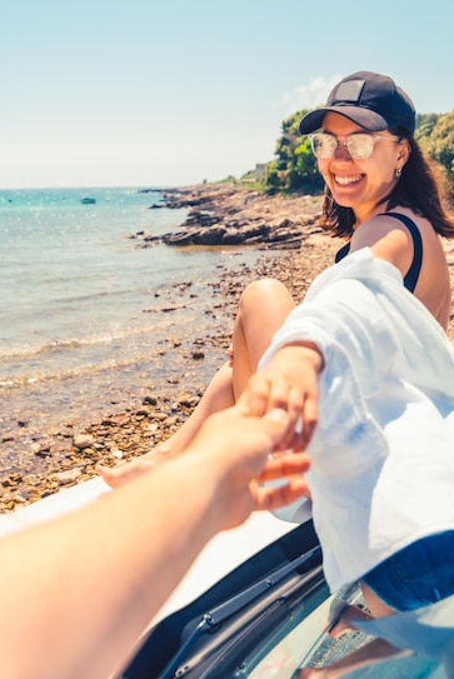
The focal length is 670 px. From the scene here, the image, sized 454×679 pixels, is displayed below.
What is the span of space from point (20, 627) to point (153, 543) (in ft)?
0.59

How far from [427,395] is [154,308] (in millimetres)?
10399

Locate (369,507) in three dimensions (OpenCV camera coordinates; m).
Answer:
(0.27, 0.31, 1.26)

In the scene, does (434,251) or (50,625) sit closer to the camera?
(50,625)

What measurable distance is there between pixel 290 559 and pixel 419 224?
45.1 inches

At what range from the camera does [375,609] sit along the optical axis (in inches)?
56.7

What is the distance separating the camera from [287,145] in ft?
175

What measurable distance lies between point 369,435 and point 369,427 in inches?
0.6

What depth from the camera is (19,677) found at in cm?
68

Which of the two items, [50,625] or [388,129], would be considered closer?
[50,625]

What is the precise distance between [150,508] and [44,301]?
12.5 metres

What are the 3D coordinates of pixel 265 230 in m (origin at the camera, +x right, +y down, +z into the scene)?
(1.41, -3.95, 24.51)

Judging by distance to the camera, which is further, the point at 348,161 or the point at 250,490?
the point at 348,161

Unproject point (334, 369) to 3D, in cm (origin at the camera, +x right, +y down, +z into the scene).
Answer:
(19, 5, 118)

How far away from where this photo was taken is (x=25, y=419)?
6.00 m

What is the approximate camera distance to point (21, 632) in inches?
27.5

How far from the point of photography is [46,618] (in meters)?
0.72

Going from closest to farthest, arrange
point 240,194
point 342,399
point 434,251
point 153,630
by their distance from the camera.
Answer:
point 342,399 < point 153,630 < point 434,251 < point 240,194

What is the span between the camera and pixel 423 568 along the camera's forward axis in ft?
4.31

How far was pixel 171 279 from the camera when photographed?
15.7 metres

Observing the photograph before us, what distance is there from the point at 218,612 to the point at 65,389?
5490 mm

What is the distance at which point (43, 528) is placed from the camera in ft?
2.70

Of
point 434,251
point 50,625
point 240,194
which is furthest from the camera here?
point 240,194
